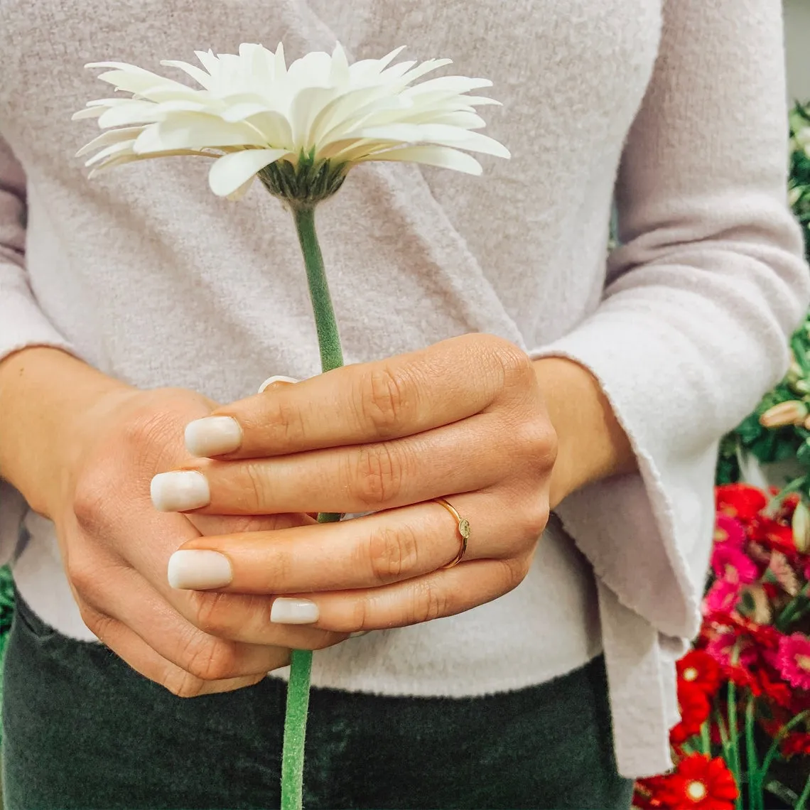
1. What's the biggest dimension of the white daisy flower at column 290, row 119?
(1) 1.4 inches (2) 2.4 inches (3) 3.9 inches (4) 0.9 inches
(3)
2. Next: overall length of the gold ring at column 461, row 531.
0.8 inches
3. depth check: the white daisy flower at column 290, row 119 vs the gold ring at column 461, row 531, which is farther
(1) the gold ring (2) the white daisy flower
(1)
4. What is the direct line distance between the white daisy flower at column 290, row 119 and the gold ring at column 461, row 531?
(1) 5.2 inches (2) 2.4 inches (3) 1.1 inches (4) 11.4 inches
(1)
